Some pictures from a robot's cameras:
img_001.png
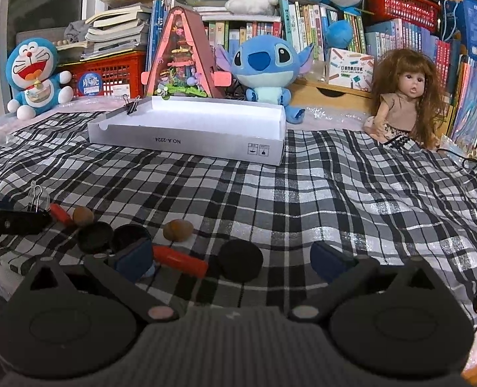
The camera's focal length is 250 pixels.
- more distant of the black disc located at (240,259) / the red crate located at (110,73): red crate
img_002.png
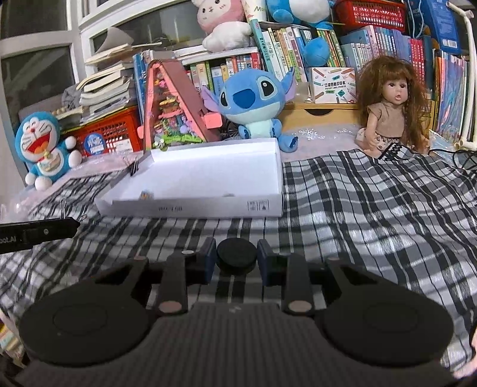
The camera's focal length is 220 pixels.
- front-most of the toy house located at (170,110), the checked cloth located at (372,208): checked cloth
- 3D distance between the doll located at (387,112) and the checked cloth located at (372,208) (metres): 0.284
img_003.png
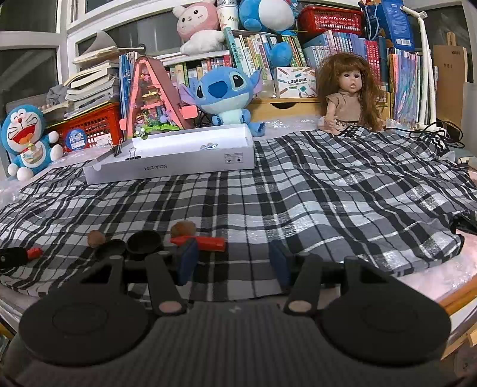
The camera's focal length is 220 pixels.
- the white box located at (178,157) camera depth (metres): 0.324
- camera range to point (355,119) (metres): 0.513
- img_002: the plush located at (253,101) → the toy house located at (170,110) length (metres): 0.199
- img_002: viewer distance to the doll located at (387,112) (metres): 0.399
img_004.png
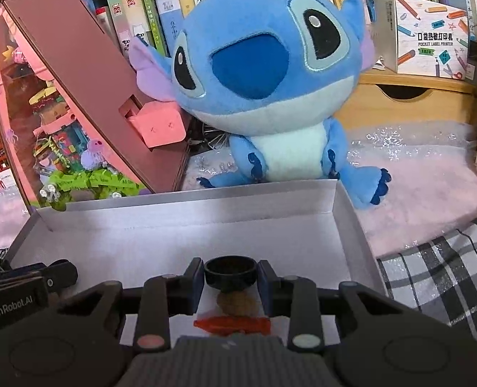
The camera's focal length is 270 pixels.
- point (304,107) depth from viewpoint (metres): 0.168
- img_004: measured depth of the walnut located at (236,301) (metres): 0.150
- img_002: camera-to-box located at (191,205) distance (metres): 0.293
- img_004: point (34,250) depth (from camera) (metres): 0.212
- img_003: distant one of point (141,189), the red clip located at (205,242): point (141,189)
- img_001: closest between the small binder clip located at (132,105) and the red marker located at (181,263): red marker
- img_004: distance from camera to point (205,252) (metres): 0.196
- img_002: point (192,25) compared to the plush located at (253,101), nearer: plush located at (253,101)
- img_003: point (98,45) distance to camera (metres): 0.532
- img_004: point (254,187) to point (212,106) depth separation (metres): 0.029
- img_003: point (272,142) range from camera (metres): 0.455
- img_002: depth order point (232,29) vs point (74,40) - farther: point (74,40)
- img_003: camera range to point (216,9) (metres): 0.568
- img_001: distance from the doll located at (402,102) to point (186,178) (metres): 0.493
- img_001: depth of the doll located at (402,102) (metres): 0.439
